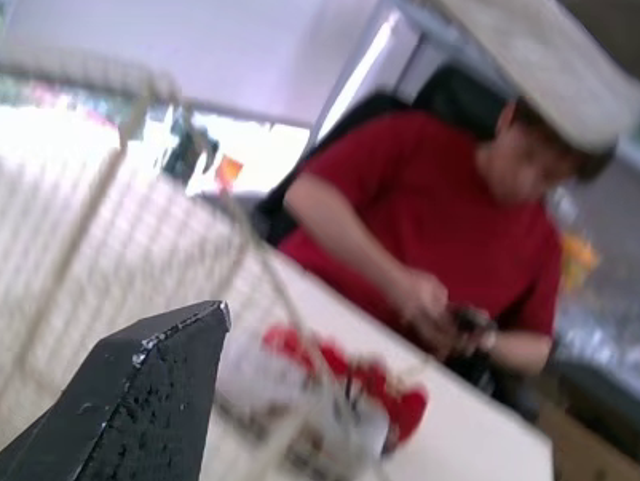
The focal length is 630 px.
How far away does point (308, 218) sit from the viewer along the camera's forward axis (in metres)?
1.070

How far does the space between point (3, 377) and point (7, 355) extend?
0.015 m

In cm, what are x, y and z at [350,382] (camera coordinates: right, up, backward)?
(2.6, -11.9, -52.6)

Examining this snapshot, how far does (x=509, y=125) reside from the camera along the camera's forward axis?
1004 millimetres

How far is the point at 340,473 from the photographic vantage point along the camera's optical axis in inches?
17.58

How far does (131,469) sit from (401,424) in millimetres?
483

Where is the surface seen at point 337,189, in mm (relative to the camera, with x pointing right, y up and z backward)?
(32, 87, -1083)

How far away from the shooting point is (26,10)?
0.989 m

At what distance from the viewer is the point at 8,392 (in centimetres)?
37.3

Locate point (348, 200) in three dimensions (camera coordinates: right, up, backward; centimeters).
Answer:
(5.1, 6.9, -108.6)

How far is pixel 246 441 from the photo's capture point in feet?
1.487

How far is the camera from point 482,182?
3.524 ft

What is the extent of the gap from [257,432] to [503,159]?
71.0 cm

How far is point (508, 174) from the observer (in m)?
1.016

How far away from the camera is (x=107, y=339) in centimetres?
8.0
